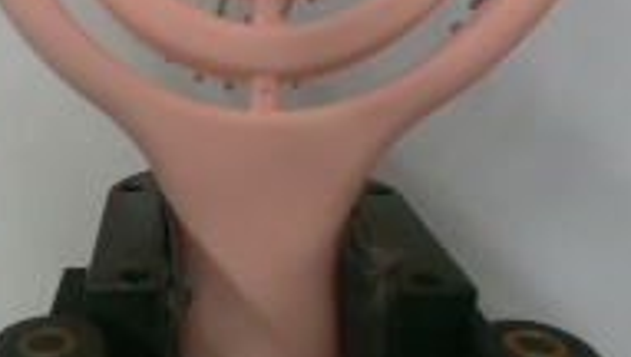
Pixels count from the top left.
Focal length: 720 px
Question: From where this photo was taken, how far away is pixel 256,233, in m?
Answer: Approximately 0.083 m.

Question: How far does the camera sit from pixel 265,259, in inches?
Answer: Around 3.3 in.

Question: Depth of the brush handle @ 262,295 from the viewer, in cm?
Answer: Looks like 8.4 cm.

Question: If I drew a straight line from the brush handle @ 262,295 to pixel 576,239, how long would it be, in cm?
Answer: approx 10.0 cm

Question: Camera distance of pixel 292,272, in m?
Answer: 0.085 m, roughly.

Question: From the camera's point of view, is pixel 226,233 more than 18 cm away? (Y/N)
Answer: N.

